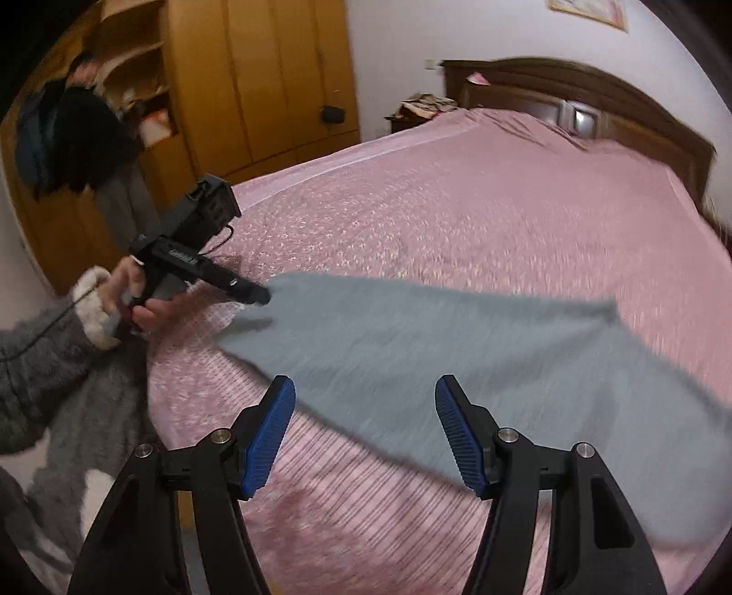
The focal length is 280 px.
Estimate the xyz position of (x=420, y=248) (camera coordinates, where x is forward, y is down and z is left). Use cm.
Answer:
(33.2, -7.0, -6.7)

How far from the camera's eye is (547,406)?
165 millimetres

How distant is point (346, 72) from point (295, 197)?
2.07m

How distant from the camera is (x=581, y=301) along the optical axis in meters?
0.23

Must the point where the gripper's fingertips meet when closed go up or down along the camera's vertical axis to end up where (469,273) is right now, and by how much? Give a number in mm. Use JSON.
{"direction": "up", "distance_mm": 71}

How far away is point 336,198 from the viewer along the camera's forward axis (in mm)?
488

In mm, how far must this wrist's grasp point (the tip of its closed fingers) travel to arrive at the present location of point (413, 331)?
115

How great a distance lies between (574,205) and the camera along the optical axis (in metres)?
0.41

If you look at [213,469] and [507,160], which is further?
[507,160]

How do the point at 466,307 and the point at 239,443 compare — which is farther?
the point at 466,307

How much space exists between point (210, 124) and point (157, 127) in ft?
1.20

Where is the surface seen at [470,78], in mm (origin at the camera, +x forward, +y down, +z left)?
(1354, -1539, -708)

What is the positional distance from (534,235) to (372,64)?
2.31 m

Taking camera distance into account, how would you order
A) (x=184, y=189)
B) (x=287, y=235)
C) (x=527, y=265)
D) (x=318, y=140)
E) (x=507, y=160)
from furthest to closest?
1. (x=318, y=140)
2. (x=184, y=189)
3. (x=507, y=160)
4. (x=287, y=235)
5. (x=527, y=265)

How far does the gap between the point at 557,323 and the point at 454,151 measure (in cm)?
67.0

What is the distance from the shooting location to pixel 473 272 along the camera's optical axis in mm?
284

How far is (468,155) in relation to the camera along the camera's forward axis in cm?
66.3

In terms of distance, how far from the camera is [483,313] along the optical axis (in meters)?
0.24

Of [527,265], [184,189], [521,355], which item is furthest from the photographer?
[184,189]

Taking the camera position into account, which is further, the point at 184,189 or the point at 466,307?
the point at 184,189

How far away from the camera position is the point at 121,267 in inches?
8.25

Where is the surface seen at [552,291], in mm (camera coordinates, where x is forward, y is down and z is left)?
(248, -15, -194)

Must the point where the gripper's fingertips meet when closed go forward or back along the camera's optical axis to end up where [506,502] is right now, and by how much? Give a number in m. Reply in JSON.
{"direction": "back", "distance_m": 0.080}

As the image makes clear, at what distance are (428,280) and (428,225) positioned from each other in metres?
0.13

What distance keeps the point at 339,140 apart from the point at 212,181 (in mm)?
2152

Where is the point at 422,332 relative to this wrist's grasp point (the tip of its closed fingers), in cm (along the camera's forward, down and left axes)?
(10.5, -1.5, -4.7)

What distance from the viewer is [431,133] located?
0.95 meters
